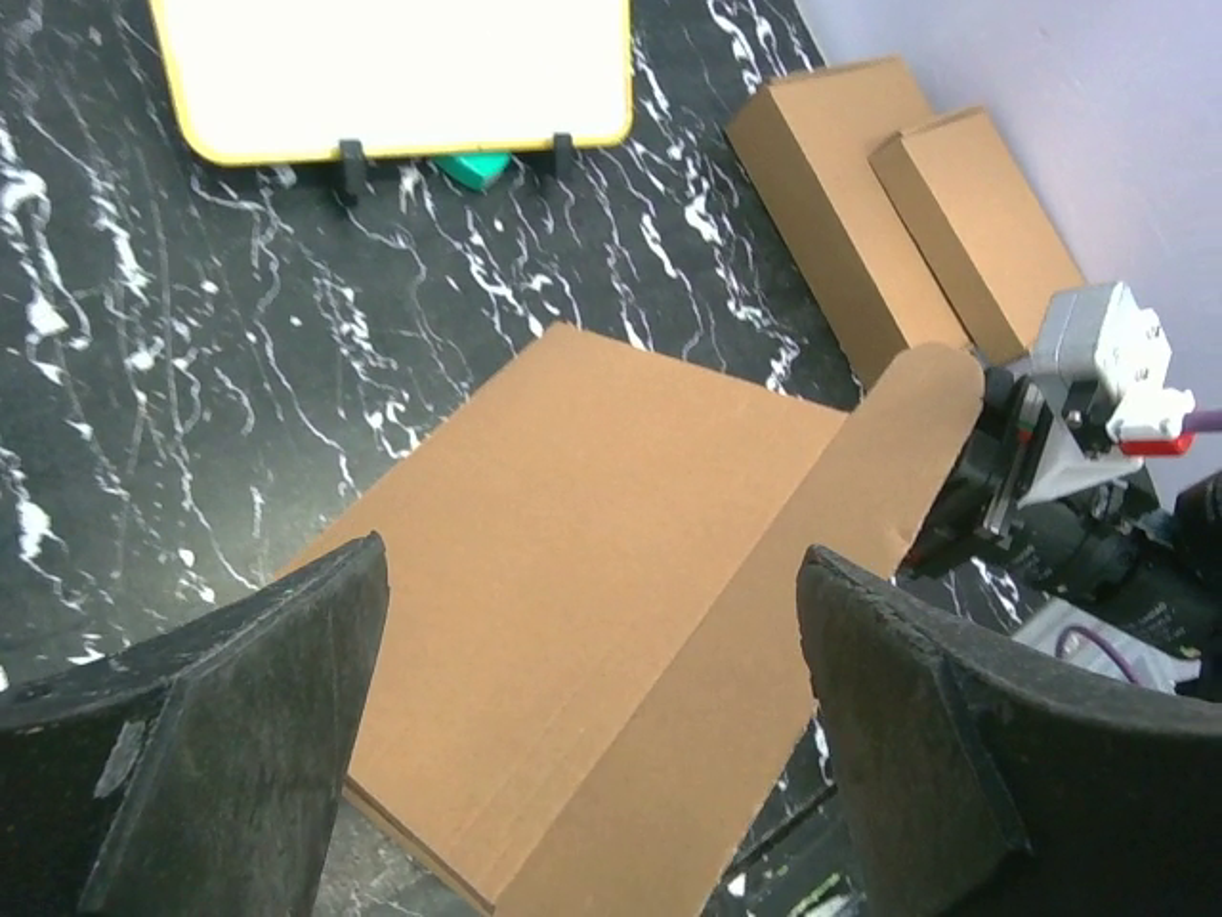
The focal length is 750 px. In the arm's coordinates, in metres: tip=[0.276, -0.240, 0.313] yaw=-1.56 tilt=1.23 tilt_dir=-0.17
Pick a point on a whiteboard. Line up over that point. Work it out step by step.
Whiteboard: pixel (277, 81)
Where the gripper would land: (398, 630)
Gap right in the image ≈ -0.080 m
Gap up in the image ≈ 0.305 m
Image right, in the arm's axes = (cos(yaw), sin(yaw)) = (cos(-1.56), sin(-1.56)) = (0.011, -1.000)
Image up, in the arm's axes = (-sin(yaw), cos(yaw)) = (1.000, 0.011)
Move = gap right × image right + gap up × image up = -0.080 × (0.011, -1.000) + 0.305 × (1.000, 0.011) = (0.304, 0.083) m
Target = tip + move = (0.276, -0.240) + (0.304, 0.083) = (0.580, -0.157) m
Distance to move = √(0.304² + 0.083²) = 0.315 m
Lined up already (within 0.02 m)? 0.315 ≥ 0.02, so no
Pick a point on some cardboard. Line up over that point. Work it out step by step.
Cardboard: pixel (587, 711)
Where the gripper would land: (398, 630)
Gap right in the image ≈ 0.055 m
Gap up in the image ≈ -0.030 m
Image right, in the arm's axes = (cos(yaw), sin(yaw)) = (cos(-1.56), sin(-1.56)) = (0.011, -1.000)
Image up, in the arm's axes = (-sin(yaw), cos(yaw)) = (1.000, 0.011)
Move = gap right × image right + gap up × image up = 0.055 × (0.011, -1.000) + (-0.030) × (1.000, 0.011) = (-0.029, -0.055) m
Target = tip + move = (0.276, -0.240) + (-0.029, -0.055) = (0.247, -0.295) m
Distance to move = √((-0.029)² + (-0.055)²) = 0.062 m
Lined up already (within 0.02 m)? 0.062 ≥ 0.02, so no
